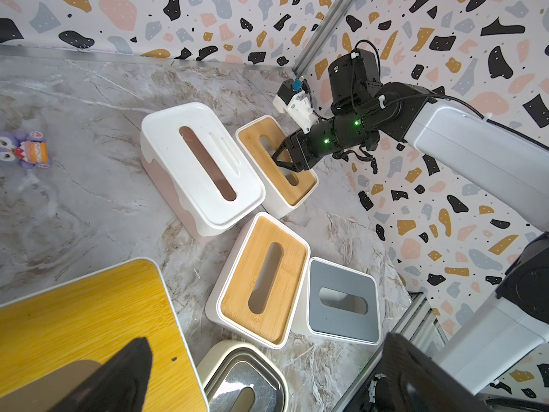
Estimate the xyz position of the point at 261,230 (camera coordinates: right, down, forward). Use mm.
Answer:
(-24, 41, 410)

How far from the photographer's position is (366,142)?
0.381 m

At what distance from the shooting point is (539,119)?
447mm

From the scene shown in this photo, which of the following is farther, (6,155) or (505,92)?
(505,92)

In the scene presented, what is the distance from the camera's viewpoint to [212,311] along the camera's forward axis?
0.329m

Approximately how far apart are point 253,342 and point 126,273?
26.9 cm

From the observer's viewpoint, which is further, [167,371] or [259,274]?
[259,274]

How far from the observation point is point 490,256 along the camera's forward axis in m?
0.556

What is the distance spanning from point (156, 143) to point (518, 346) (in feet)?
1.662

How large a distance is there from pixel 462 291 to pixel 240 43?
32.02 inches

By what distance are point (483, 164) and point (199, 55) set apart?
58.0 centimetres

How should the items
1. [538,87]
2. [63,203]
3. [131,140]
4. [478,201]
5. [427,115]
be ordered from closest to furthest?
[427,115], [63,203], [131,140], [538,87], [478,201]

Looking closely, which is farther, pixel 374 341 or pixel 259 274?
pixel 374 341

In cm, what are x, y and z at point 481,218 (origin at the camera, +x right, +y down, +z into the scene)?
(47.1, 2.8, 55.0)

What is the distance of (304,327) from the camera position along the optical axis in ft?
1.284

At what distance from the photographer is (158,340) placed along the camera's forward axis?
16.7 centimetres

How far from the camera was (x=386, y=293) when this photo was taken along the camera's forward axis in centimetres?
59.9

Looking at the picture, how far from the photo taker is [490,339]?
29.5 centimetres

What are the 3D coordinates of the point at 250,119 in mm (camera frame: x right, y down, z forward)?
(-58, -191, 569)

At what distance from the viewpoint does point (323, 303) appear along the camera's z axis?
1.452ft

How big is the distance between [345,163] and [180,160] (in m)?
0.550

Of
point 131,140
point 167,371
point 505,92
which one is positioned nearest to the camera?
point 167,371

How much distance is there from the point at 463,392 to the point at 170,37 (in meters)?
0.629
